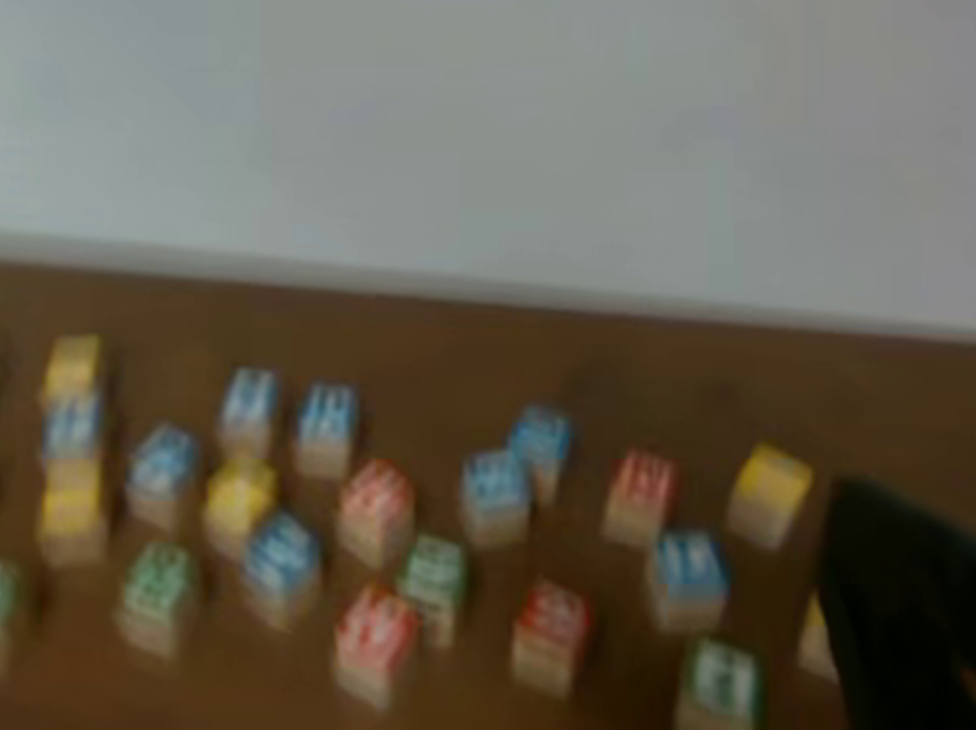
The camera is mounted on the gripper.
**Question:** What's the depth of the cube near (773, 483) in this frame? Answer in mm.
**Answer:** Approximately 460 millimetres.

**Question:** Give me the longest visible dimension of the cube near (773, 483). Answer in mm.
**Answer:** Approximately 51 millimetres.

